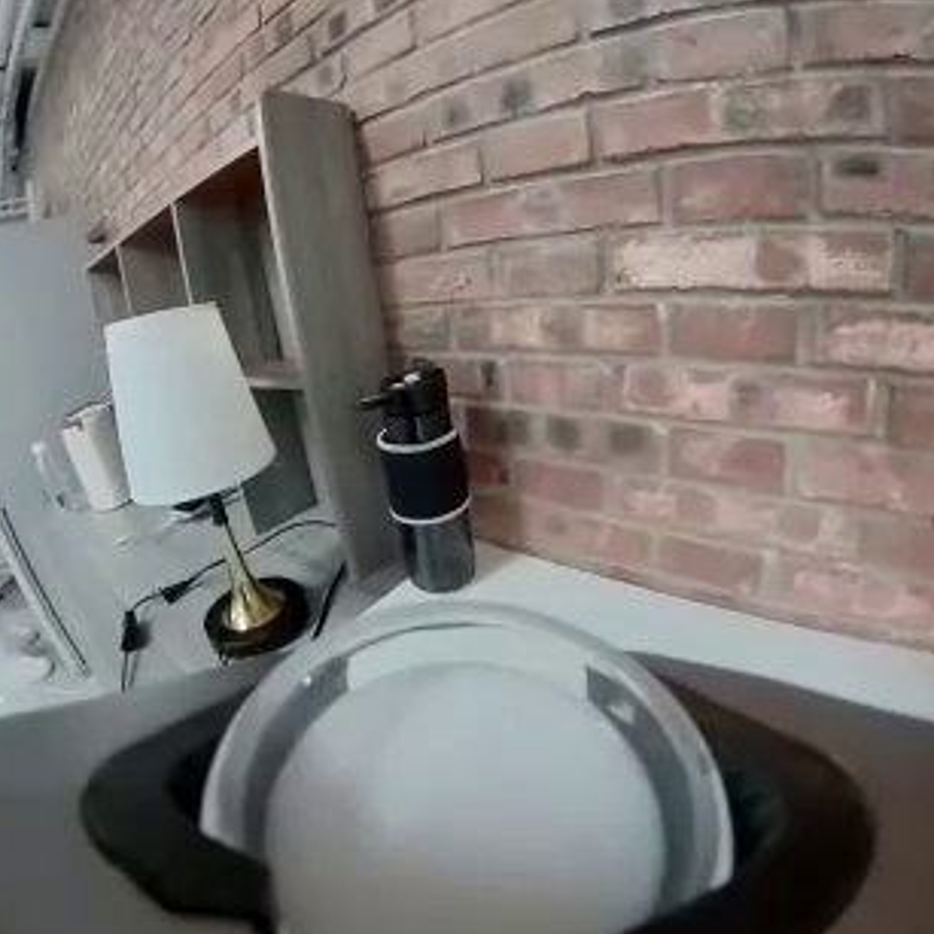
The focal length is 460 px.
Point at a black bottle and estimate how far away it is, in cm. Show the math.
Position in the image: (424, 457)
Opposite edges: (387, 487), (467, 467)
Span in the image = √((467 - 387)² + (487 - 467)²) = 82 px
Actual span ≈ 8.7 cm
Distance = focal length · actual span / span in the image = 460 · 8.7 / 82 = 48.8 cm
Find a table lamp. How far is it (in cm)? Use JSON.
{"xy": [193, 436], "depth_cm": 38.8}
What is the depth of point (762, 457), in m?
0.36
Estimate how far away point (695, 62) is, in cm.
28.6
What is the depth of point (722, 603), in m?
0.43
